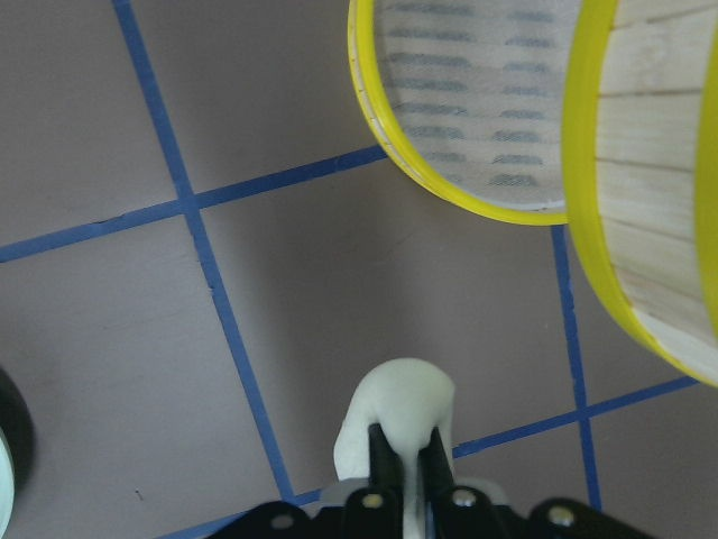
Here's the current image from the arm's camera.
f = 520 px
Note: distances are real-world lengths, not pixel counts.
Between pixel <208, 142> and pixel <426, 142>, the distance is 13.6 centimeters.
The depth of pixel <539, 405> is 40.3 centimeters.
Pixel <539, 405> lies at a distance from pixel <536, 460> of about 4.9 centimeters.
